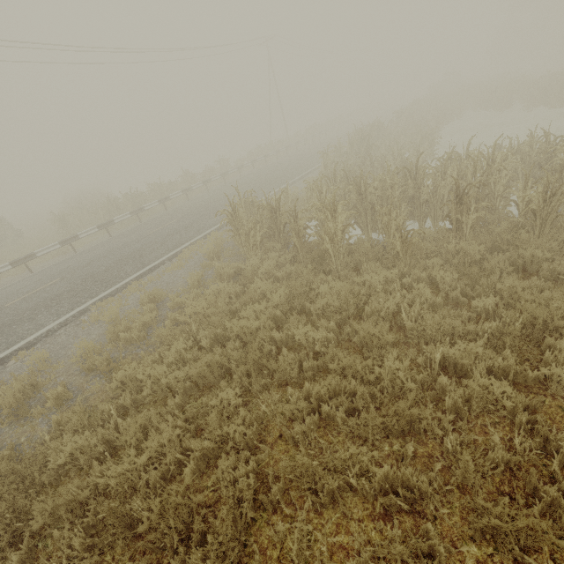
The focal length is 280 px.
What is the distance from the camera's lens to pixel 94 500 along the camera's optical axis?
12.0 feet

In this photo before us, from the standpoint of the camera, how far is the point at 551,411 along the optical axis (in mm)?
3262

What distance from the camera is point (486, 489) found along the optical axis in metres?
2.80

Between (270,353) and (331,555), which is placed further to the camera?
(270,353)

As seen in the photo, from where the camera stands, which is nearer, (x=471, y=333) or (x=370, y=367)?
(x=370, y=367)

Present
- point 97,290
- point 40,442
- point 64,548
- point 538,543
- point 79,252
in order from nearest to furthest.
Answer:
point 538,543
point 64,548
point 40,442
point 97,290
point 79,252

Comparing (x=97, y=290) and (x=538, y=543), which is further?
(x=97, y=290)

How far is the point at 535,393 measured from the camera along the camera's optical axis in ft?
11.4

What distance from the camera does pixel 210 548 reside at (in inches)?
107

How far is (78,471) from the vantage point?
407cm

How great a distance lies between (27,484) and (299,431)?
328 centimetres

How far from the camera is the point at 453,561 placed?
8.02 ft

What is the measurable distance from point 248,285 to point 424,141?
14.3m

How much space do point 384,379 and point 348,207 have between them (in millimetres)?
6351

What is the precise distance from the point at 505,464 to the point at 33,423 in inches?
272

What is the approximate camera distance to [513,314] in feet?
13.6

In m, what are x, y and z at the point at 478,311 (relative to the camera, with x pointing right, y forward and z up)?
(3.31, 4.74, -0.50)

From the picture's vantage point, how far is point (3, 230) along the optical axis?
2055 centimetres

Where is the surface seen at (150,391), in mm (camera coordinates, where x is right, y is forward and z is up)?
(-2164, 4633, -1802)

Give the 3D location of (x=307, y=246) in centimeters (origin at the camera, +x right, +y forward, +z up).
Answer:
(69, 773, 98)

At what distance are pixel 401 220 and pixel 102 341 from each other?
25.4 feet

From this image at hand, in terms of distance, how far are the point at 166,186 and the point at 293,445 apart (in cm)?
2090

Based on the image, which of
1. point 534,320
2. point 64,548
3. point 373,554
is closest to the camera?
point 373,554
